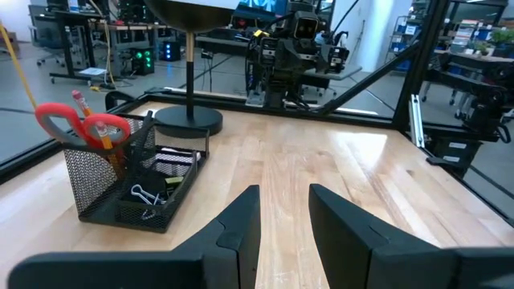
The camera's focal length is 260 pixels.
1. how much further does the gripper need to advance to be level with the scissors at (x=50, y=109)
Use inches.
4.5 inches.
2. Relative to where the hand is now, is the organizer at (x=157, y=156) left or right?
Left.
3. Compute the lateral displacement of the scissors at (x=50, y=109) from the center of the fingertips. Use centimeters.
18.3 centimeters left.
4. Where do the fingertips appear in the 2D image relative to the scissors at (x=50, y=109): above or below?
Below.
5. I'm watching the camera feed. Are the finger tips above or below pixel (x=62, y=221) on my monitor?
Above.
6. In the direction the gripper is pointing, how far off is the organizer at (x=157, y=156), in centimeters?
24.8 centimeters.
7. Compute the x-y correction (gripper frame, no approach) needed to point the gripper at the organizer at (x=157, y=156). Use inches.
6.2 inches left / 3.3 inches down.
